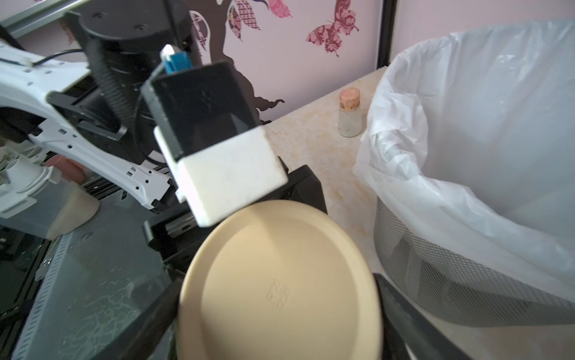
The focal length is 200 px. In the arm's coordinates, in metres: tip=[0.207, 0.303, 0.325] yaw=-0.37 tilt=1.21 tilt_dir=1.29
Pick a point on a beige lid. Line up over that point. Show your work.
Beige lid: at (279, 295)
Spot straight below the gripper: (281, 288)
Offset right in the picture ≈ 0.004 m
Offset up in the picture ≈ -0.008 m
Picture right, in the arm's axes = (cos(yaw), sin(yaw)) = (cos(-0.37), sin(-0.37)) = (0.932, -0.362)
Picture up, in the arm's axes = (-sin(yaw), cos(yaw)) = (0.362, 0.932)
Move = offset right × picture right + offset up × picture up = 0.004 × (0.932, -0.362) + (-0.008) × (0.362, 0.932) = (0.001, -0.009) m
Goal = tip + move = (0.207, 0.303) + (0.001, -0.009) = (0.208, 0.294) m
Distance to move = √(0.001² + (-0.009)²) = 0.009 m
Lined up before the move (within 0.02 m)? 0.009 < 0.02, so yes
